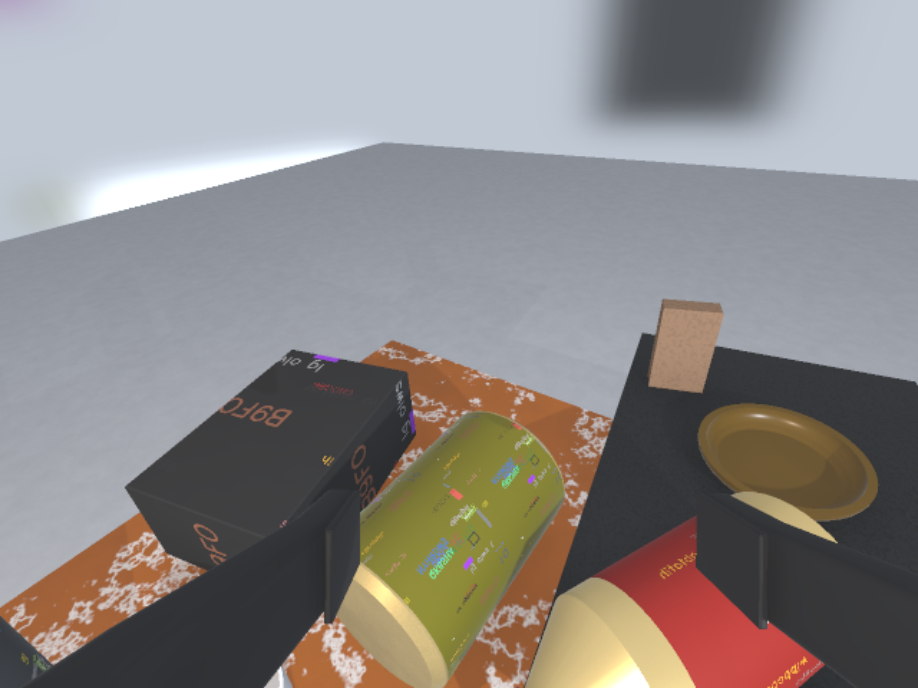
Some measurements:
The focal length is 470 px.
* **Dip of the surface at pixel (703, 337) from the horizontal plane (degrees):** 90°
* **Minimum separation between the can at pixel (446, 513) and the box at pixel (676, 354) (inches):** 6.3 in
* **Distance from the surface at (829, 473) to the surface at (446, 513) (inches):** 9.8 in
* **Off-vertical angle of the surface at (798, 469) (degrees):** 90°
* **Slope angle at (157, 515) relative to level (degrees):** 90°
